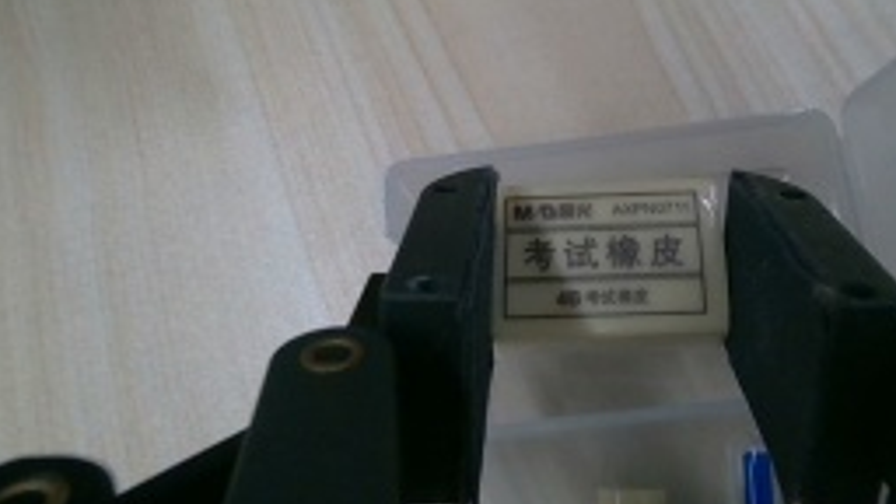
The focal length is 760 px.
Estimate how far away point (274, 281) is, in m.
0.14
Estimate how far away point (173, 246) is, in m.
0.14
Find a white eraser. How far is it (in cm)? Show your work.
Pixel: (610, 260)
Edge pixels: (606, 185), (611, 336)
Span in the image = √((611 − 606)² + (336 − 185)²) = 151 px
True span ≈ 1.8 cm
Distance from the camera = focal length × true span / span in the image = 760 × 1.8 / 151 = 9.1 cm
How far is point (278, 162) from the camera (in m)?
0.15
